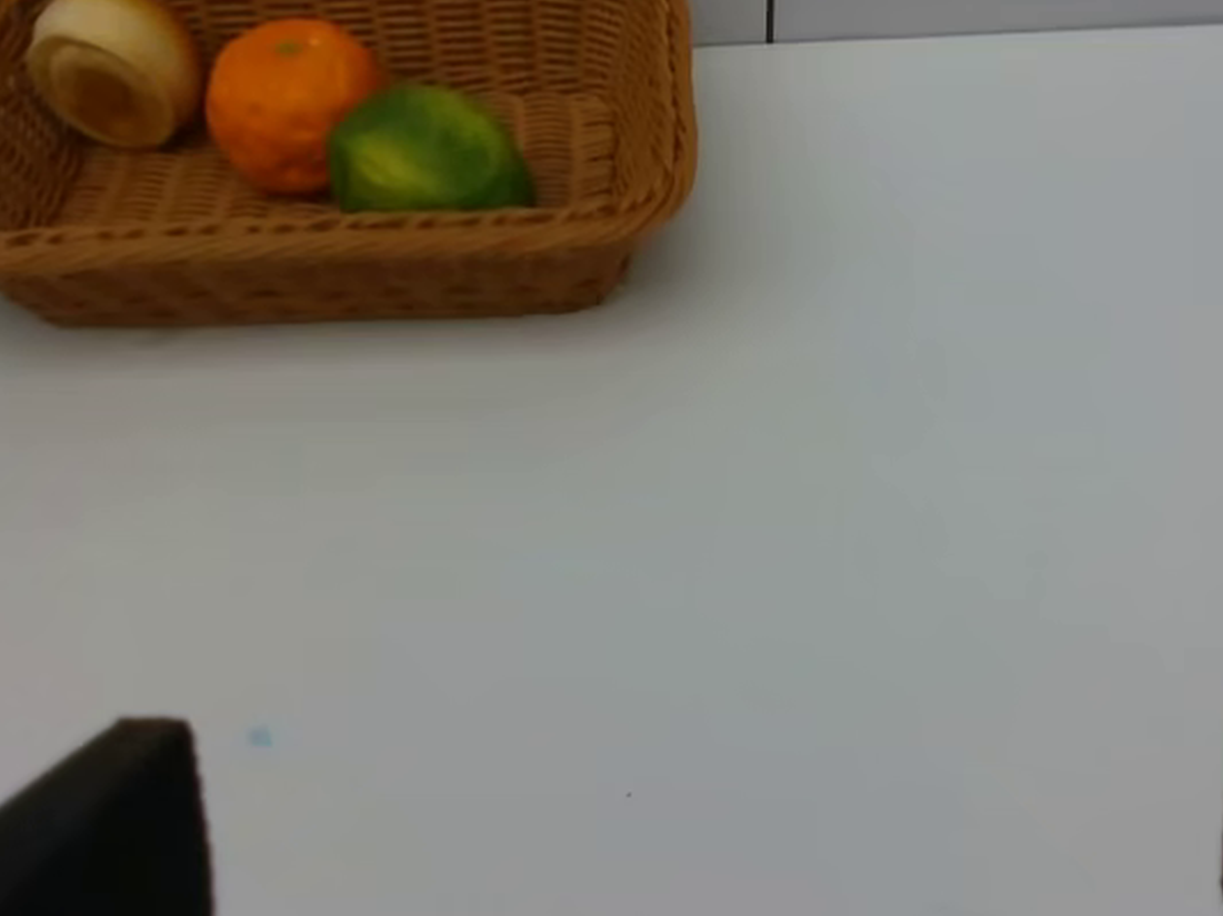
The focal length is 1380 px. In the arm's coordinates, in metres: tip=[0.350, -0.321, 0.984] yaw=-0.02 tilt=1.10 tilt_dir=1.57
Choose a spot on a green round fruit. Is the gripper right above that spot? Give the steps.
Green round fruit: pixel (423, 145)
Going straight down, the gripper lands: below the picture
Gap right in the picture ≈ -0.101 m
Gap up in the picture ≈ 0.353 m
Picture right, in the arm's axes = (cos(yaw), sin(yaw)) = (cos(-0.02), sin(-0.02)) = (1.000, -0.020)
Picture up, in the arm's axes = (-sin(yaw), cos(yaw)) = (0.020, 1.000)
Move = gap right × picture right + gap up × picture up = -0.101 × (1.000, -0.020) + 0.353 × (0.020, 1.000) = (-0.094, 0.355) m
New position = tip + move = (0.350, -0.321) + (-0.094, 0.355) = (0.256, 0.034) m
Length of the move = √((-0.094)² + 0.355²) = 0.367 m
Lined up (within 0.02 m)? 0.367 ≥ 0.02, so no
